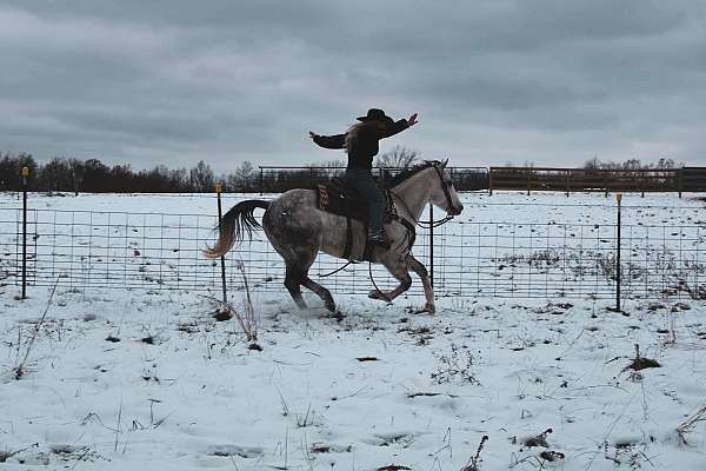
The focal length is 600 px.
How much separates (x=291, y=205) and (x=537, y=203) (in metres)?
19.5

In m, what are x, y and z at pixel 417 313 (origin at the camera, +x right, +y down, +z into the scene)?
(0.91, 1.11, 8.52)

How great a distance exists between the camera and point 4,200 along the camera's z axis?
78.9 ft

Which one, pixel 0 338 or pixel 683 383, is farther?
pixel 0 338

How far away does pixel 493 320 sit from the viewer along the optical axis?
7992 mm

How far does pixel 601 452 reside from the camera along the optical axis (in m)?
3.90

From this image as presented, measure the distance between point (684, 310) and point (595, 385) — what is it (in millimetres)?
4089

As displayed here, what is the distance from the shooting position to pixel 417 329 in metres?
7.46

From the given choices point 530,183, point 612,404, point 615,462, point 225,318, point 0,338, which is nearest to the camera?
point 615,462

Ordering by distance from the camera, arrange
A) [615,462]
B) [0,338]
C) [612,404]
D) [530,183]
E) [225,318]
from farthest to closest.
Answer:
1. [530,183]
2. [225,318]
3. [0,338]
4. [612,404]
5. [615,462]

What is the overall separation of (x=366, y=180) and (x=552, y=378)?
3.94m

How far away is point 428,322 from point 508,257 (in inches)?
284

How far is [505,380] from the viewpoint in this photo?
5395 mm

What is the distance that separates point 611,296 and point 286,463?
8.19m

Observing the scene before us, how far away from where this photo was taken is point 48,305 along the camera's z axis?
300 inches

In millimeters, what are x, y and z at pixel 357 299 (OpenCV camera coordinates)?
(66, 1027, 9609)

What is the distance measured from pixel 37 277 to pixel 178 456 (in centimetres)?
832

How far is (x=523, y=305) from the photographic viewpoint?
30.0 ft

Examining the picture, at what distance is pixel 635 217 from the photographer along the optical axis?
21.5 meters

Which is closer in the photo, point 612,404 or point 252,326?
point 612,404

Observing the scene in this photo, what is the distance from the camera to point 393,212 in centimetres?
873

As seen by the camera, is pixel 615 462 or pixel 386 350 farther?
pixel 386 350

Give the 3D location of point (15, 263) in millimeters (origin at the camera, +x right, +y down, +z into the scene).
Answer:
(-6677, 548, 11883)
